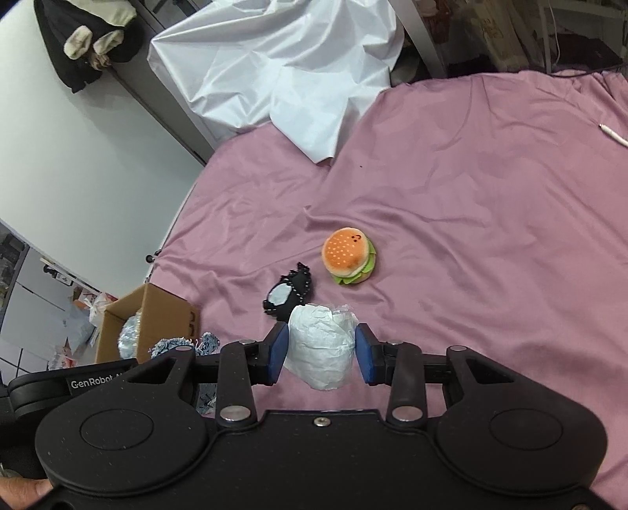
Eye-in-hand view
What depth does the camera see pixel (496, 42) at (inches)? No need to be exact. About 18 inches
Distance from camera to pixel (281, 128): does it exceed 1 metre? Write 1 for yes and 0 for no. 0
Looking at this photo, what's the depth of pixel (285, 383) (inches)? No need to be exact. About 10 inches
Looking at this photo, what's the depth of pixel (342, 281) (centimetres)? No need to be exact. About 28 centimetres
